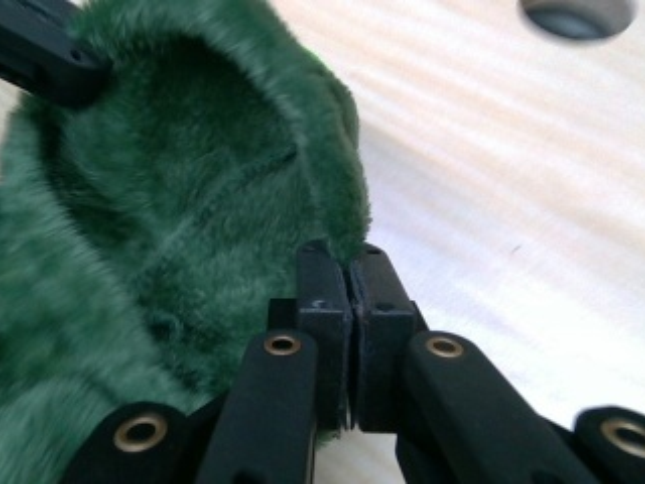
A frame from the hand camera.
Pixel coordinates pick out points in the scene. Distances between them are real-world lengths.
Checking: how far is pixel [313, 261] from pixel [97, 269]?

0.066 m

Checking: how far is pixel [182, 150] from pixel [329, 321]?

0.076 m

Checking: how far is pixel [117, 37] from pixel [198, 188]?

0.043 m

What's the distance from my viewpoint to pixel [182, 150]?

0.124 m

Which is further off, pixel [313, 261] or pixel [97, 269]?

pixel [97, 269]

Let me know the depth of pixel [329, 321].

0.075 m

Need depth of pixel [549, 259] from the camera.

0.161 m

